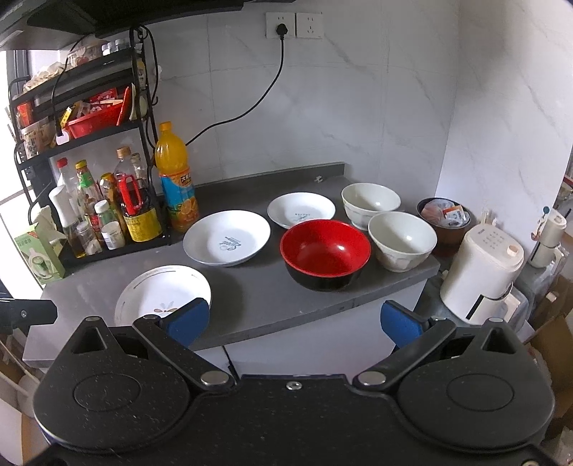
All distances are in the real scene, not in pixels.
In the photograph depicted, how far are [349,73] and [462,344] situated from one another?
868 millimetres

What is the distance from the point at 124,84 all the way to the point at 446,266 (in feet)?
3.873

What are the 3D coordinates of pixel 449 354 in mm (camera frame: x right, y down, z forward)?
(53, 40, 73)

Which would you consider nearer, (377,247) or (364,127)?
(377,247)

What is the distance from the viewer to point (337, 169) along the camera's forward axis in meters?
0.891

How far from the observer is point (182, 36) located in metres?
0.512

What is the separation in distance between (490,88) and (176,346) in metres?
1.170

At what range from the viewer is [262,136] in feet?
2.484

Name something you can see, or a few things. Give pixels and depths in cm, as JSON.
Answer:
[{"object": "brown bowl", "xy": [444, 218], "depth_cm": 88.6}, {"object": "flower plate", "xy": [157, 292], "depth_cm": 47.3}]

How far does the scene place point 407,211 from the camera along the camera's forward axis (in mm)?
1144

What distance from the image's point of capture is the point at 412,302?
60.3cm

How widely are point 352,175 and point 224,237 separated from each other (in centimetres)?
54.4

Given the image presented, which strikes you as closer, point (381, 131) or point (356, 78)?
point (356, 78)

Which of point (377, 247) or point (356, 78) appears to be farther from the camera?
point (356, 78)

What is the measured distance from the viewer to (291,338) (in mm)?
495

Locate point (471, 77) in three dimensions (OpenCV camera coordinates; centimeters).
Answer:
(71.5, -64.8, 75.2)

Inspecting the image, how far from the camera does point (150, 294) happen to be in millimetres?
468

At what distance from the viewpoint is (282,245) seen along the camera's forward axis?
1.575 ft
